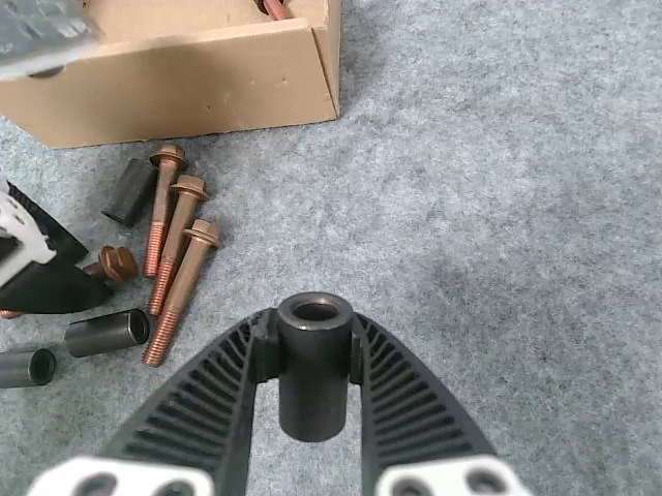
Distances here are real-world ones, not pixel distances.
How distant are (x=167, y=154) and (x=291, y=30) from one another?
0.328 feet

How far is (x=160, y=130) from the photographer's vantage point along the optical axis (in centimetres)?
27.1

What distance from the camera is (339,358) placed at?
0.400ft

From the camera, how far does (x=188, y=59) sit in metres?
0.219

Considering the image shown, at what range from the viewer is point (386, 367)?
4.30 inches

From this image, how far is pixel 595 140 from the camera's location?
0.234m

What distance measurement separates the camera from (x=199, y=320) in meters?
0.233

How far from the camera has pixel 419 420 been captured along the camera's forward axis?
9.0 centimetres

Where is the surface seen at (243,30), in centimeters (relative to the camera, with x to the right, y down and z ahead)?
(-4.3, -9.6, 20.7)

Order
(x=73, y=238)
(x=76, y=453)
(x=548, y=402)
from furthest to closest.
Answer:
(x=73, y=238) > (x=76, y=453) > (x=548, y=402)

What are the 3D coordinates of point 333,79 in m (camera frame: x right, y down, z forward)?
(-0.004, -0.085, 0.234)

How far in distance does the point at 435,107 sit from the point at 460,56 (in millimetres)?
37

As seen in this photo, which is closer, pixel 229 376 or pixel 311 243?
pixel 229 376

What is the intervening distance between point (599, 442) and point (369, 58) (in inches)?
8.97

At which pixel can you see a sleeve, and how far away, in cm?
(313,376), 12.2 cm

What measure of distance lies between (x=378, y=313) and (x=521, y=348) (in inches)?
2.54

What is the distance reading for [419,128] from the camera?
253mm

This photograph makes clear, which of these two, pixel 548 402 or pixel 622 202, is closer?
pixel 548 402
